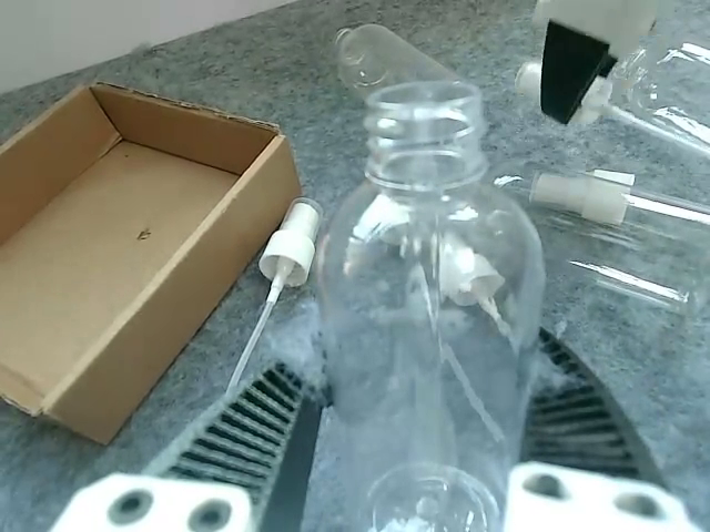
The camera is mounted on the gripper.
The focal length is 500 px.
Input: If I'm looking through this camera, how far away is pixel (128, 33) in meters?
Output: 0.382
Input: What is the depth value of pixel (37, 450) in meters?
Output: 0.206
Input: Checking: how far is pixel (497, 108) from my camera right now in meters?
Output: 0.287
